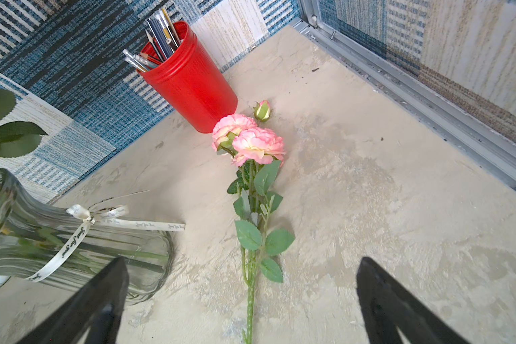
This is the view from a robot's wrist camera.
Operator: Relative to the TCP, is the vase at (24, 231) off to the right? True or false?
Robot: False
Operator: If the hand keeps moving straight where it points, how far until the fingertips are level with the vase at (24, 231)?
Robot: About 8.1cm
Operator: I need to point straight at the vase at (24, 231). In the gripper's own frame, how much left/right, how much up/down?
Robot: 19.9cm to the left, 6.4cm down
